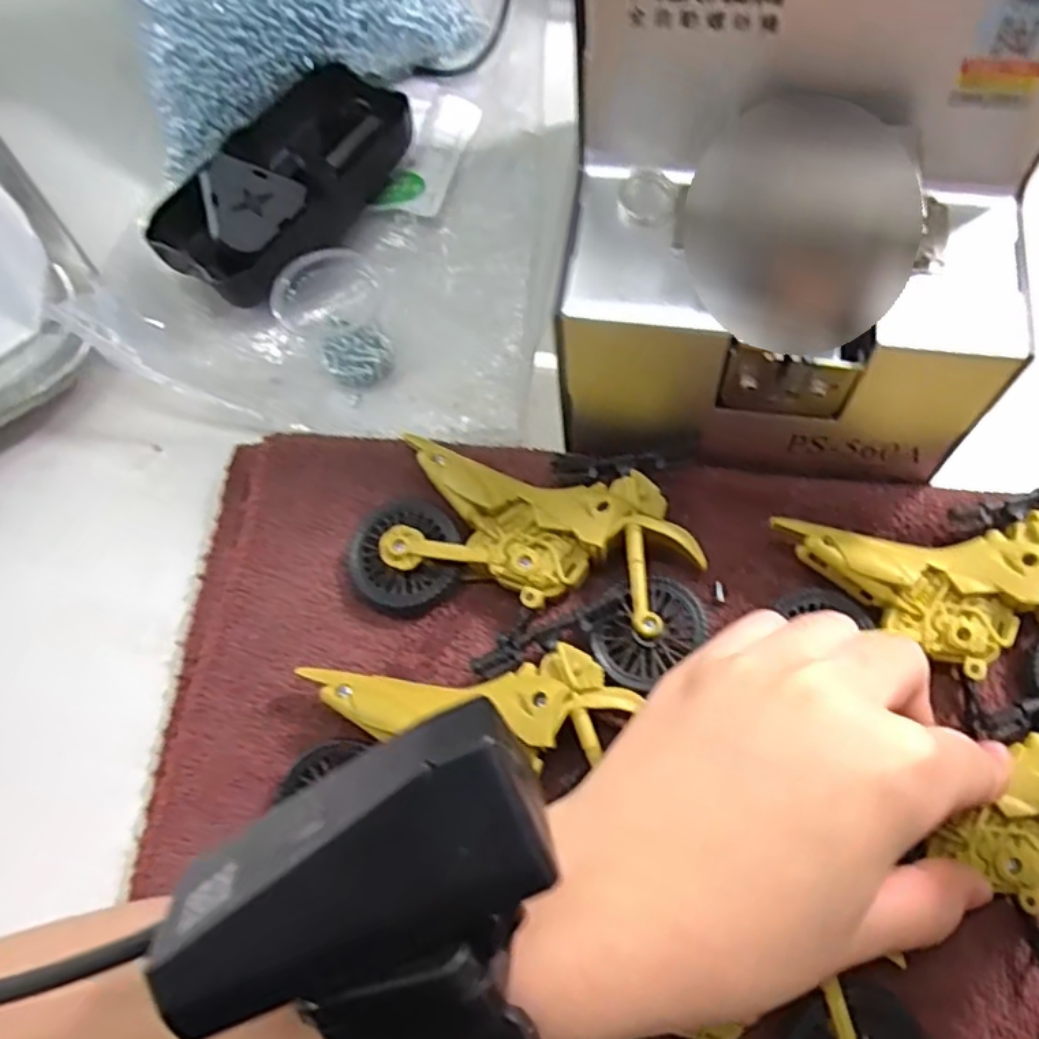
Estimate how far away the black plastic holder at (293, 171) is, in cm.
30.4
